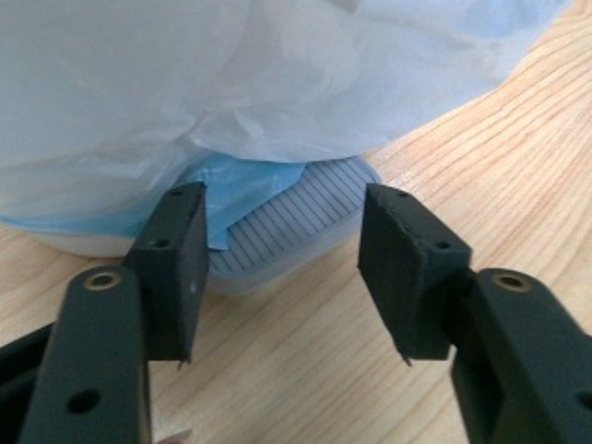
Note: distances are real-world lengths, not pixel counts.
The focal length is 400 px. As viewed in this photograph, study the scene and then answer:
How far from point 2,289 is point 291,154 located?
0.107 meters

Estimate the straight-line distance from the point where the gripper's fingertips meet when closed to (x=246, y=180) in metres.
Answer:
0.022

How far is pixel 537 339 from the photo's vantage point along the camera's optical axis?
0.062 m

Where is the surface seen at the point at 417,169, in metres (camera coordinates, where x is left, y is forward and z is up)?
(-0.054, 0.186, 0.024)

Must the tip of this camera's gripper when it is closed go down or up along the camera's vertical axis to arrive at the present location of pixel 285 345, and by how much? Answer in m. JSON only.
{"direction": "down", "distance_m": 0.038}

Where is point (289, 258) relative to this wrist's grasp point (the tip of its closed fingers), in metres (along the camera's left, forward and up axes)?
(0.002, 0.014, -0.009)

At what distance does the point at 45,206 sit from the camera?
0.093 metres

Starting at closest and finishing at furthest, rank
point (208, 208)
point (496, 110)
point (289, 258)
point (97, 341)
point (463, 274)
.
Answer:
point (97, 341)
point (463, 274)
point (208, 208)
point (289, 258)
point (496, 110)

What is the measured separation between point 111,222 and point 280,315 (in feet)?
0.217

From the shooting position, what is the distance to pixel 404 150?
19.2cm

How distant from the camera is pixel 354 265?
153 mm

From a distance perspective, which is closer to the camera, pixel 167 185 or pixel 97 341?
pixel 97 341

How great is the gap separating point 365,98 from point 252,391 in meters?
0.091

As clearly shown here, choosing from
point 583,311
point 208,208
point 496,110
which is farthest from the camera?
point 496,110

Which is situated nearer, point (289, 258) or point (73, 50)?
point (73, 50)

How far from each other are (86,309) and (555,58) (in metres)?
0.292

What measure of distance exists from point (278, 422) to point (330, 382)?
0.067 feet

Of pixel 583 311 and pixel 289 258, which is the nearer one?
pixel 289 258

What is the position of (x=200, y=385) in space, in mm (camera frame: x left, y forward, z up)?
(29, 121, -50)

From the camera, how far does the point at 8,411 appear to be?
2.33 inches

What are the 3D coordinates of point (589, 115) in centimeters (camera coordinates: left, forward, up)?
(-15.3, 22.4, 5.6)

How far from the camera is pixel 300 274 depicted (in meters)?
0.147

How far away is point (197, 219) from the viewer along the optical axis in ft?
0.294

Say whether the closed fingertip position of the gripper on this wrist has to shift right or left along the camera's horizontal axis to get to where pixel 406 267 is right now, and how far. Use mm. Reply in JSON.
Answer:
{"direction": "right", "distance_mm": 23}

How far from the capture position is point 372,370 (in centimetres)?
13.2

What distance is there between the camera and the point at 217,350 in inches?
5.01

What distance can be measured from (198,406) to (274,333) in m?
0.032
